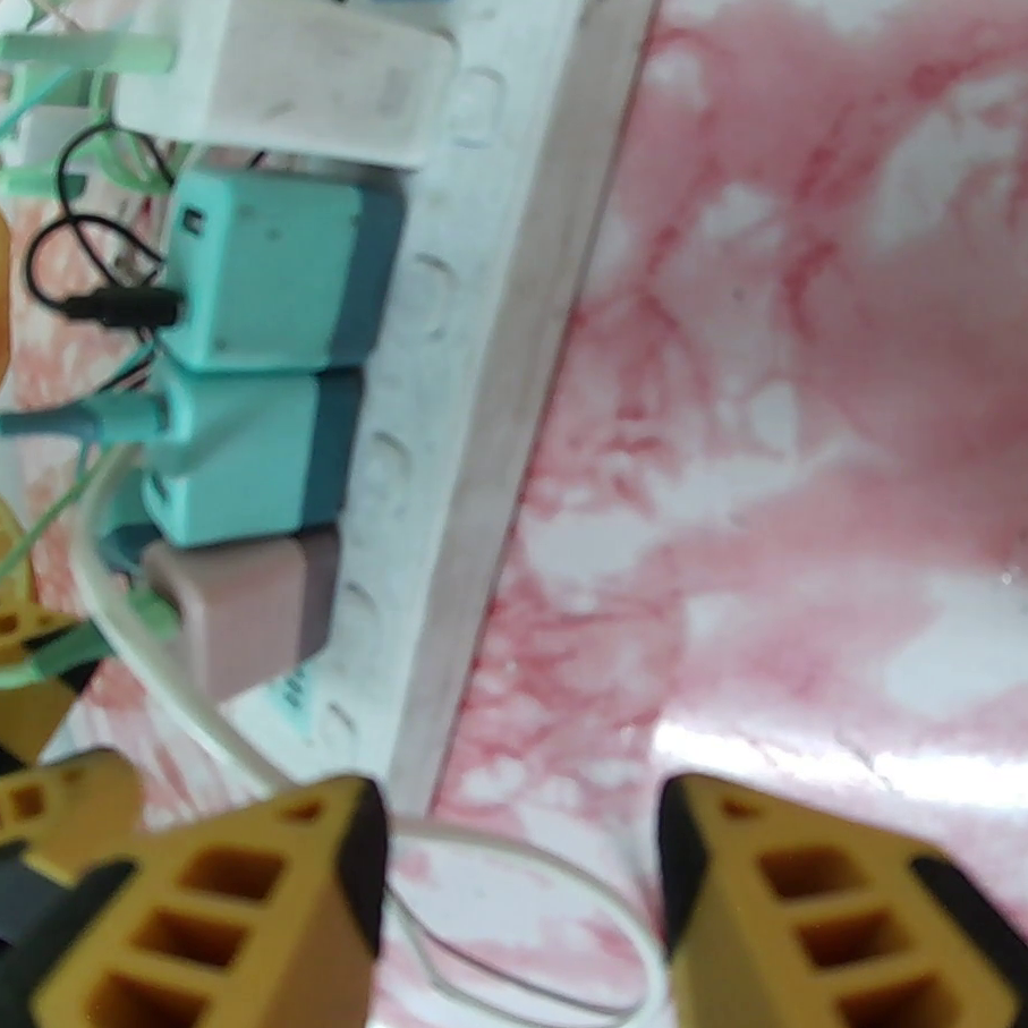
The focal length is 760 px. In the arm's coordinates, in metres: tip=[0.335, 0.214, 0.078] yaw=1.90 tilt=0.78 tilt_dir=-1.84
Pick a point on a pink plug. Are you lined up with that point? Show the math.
Pink plug: at (253, 603)
Going straight down, the gripper lands at: (767, 657)
Offset right in the image ≈ -0.097 m
Offset up in the image ≈ 0.009 m
Image right, in the arm's axes = (cos(yaw), sin(yaw)) = (cos(1.90), sin(1.90)) = (-0.323, 0.946)
Image up, in the arm's axes = (-sin(yaw), cos(yaw)) = (-0.946, -0.323)
Move = offset right * image right + offset up * image up = -0.097 * (-0.323, 0.946) + 0.009 * (-0.946, -0.323) = (0.023, -0.095) m
New position = tip + move = (0.335, 0.214) + (0.023, -0.095) = (0.358, 0.119) m
Distance to move = sqrt(0.023^2 + (-0.095)^2) = 0.098 m
Lined up (within 0.02 m)? 0.098 >= 0.02, so no
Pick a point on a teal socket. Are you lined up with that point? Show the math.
Teal socket: at (278, 264)
Going straight down, the gripper lands at: (767, 657)
Offset right in the image ≈ -0.073 m
Offset up in the image ≈ 0.082 m
Image right, in the arm's axes = (cos(yaw), sin(yaw)) = (cos(1.90), sin(1.90)) = (-0.323, 0.946)
Image up, in the arm's axes = (-sin(yaw), cos(yaw)) = (-0.946, -0.323)
Move = offset right * image right + offset up * image up = -0.073 * (-0.323, 0.946) + 0.082 * (-0.946, -0.323) = (-0.054, -0.096) m
New position = tip + move = (0.335, 0.214) + (-0.054, -0.096) = (0.281, 0.118) m
Distance to move = sqrt((-0.054)^2 + (-0.096)^2) = 0.110 m
Lined up (within 0.02 m)? 0.110 >= 0.02, so no
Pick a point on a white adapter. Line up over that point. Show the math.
White adapter: at (273, 70)
Going straight down, the gripper lands at: (767, 657)
Offset right in the image ≈ -0.057 m
Offset up in the image ≈ 0.115 m
Image right, in the arm's axes = (cos(yaw), sin(yaw)) = (cos(1.90), sin(1.90)) = (-0.323, 0.946)
Image up, in the arm's axes = (-sin(yaw), cos(yaw)) = (-0.946, -0.323)
Move = offset right * image right + offset up * image up = -0.057 * (-0.323, 0.946) + 0.115 * (-0.946, -0.323) = (-0.090, -0.091) m
New position = tip + move = (0.335, 0.214) + (-0.090, -0.091) = (0.245, 0.123) m
Distance to move = sqrt((-0.090)^2 + (-0.091)^2) = 0.128 m
Lined up to begin with (within 0.02 m)? 0.128 >= 0.02, so no
